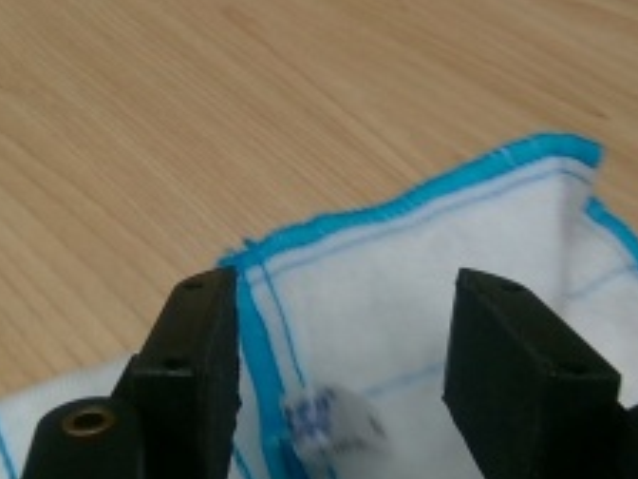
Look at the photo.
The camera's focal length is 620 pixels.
(1) What width must the gripper clear to close on the small white tag? (in metres) A rough figure will do. Format: JSON
Solution: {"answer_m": 0.02}
(2) depth of the small white tag
(in metres) A rough figure will do. Format: JSON
Solution: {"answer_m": 0.15}
